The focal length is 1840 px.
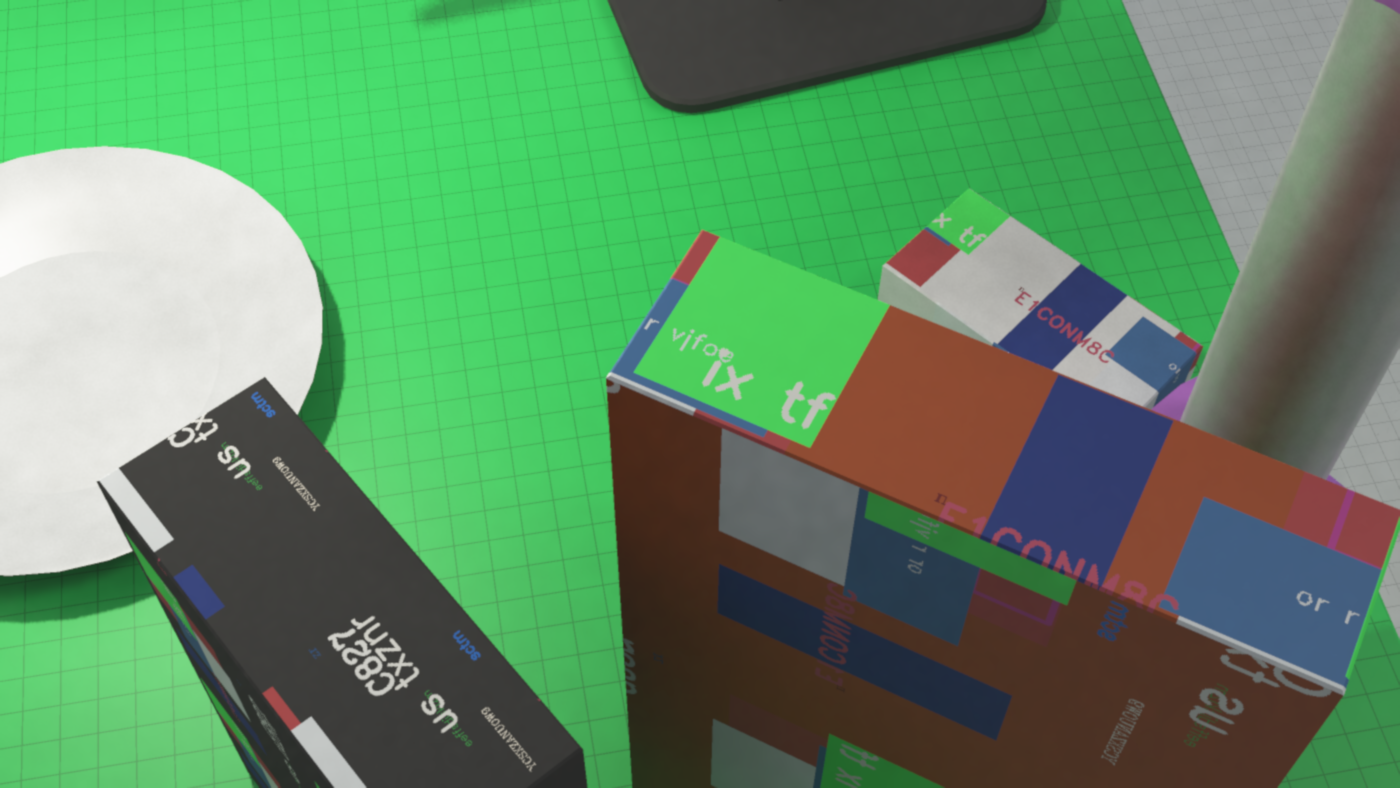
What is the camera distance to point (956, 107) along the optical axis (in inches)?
36.50

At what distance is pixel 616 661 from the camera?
75.7 cm

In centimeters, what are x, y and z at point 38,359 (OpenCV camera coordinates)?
(-30.0, -1.6, 83.3)

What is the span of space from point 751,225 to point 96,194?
1.026ft

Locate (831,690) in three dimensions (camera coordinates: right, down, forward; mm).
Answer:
(40, 90, 557)

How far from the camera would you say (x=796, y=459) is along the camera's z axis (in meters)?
0.461

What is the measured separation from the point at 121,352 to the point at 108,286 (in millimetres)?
40

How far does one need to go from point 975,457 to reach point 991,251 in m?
0.345

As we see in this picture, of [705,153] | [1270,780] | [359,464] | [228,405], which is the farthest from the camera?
[705,153]

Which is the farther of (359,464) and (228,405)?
(359,464)

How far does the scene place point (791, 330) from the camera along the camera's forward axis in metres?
0.483

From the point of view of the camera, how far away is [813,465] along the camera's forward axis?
0.460 m

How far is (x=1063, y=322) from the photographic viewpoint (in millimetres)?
772

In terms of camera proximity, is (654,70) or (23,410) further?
(654,70)

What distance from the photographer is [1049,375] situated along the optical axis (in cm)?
47.5

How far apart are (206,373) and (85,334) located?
62 mm

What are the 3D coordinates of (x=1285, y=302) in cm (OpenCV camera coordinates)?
(17.3, -2.7, 54.2)

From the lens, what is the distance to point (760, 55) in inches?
36.71

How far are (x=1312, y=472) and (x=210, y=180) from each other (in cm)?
52.4

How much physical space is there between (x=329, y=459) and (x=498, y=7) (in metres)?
0.475

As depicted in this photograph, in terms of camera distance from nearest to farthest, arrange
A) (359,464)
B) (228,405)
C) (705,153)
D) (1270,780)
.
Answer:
(1270,780)
(228,405)
(359,464)
(705,153)

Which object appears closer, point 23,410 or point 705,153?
point 23,410

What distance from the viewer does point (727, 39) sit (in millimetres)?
939
